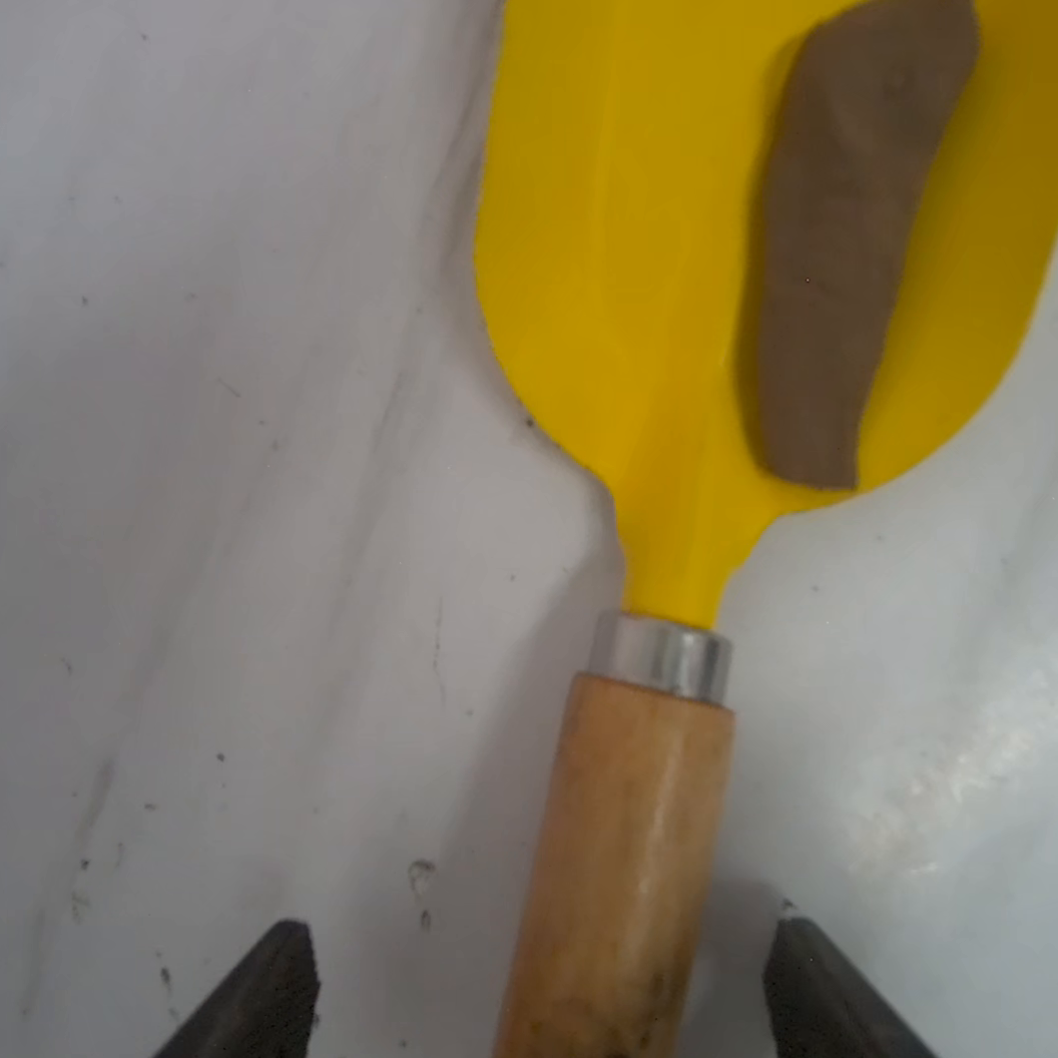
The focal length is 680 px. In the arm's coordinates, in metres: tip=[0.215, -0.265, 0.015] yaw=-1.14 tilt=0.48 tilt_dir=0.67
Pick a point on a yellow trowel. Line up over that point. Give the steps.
Yellow trowel: at (630, 255)
Spot straight below the gripper: (544, 964)
Gap right in the image ≈ 0.012 m
Gap up in the image ≈ 0.089 m
Image right, in the arm's axes = (cos(yaw), sin(yaw)) = (cos(-1.14), sin(-1.14)) = (0.418, -0.909)
Image up, in the arm's axes = (-sin(yaw), cos(yaw)) = (0.909, 0.418)
Move = gap right × image right + gap up × image up = 0.012 × (0.418, -0.909) + 0.089 × (0.909, 0.418) = (0.086, 0.026) m
Goal = tip + move = (0.215, -0.265) + (0.086, 0.026) = (0.301, -0.239) m
Length of the move = √(0.086² + 0.026²) = 0.090 m
Already lined up (within 0.02 m)? 0.090 ≥ 0.02, so no
